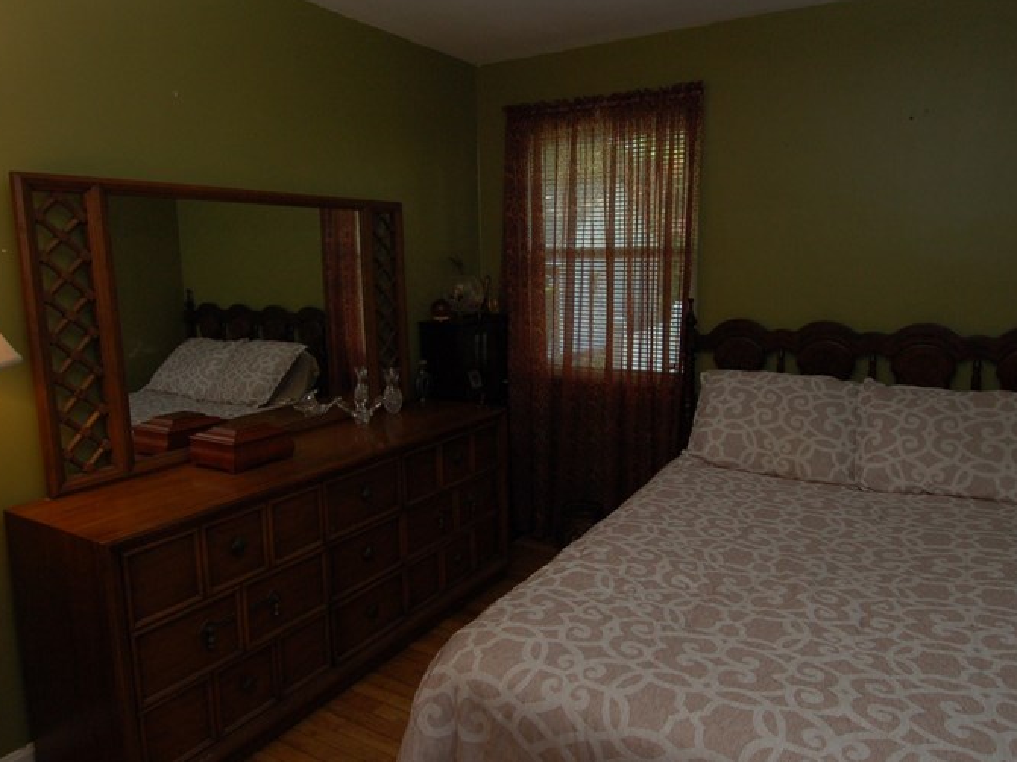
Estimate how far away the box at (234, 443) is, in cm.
231.4
